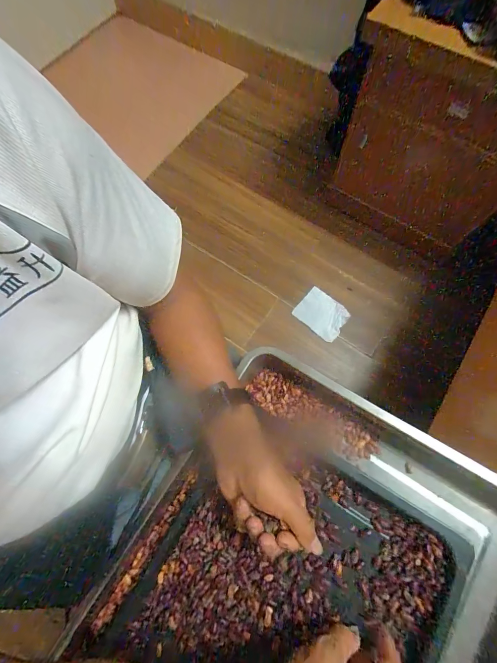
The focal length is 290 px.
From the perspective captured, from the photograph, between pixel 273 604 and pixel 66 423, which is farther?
pixel 273 604

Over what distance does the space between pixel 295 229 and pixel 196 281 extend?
369mm

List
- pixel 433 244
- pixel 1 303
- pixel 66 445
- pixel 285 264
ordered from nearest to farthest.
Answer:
pixel 1 303, pixel 66 445, pixel 433 244, pixel 285 264

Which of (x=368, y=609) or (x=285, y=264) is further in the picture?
(x=285, y=264)

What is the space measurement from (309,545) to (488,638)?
0.21 m

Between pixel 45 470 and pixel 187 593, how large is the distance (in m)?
0.22

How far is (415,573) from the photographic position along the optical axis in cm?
31.7

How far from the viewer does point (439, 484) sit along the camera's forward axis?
1.152 ft

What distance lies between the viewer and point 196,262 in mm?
933

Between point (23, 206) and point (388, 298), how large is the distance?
88.5 centimetres

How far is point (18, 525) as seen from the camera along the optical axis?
0.855ft

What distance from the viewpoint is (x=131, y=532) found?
34.9cm

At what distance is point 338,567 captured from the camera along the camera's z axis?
0.33 m

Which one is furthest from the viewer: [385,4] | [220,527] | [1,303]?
[385,4]

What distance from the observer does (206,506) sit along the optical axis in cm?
36.1

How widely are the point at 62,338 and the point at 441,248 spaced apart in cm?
91.0

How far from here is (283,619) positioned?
1.054ft

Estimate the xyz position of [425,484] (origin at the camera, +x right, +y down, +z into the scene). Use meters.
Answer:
(0.212, 0.183, 0.352)

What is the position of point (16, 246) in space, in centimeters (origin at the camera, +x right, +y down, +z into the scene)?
(-14.1, -5.2, 17.9)

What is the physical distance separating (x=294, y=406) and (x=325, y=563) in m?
0.18

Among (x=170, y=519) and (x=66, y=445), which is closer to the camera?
(x=66, y=445)

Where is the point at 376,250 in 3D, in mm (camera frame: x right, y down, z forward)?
(392, -247, 898)

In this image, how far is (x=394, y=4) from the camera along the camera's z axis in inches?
18.43
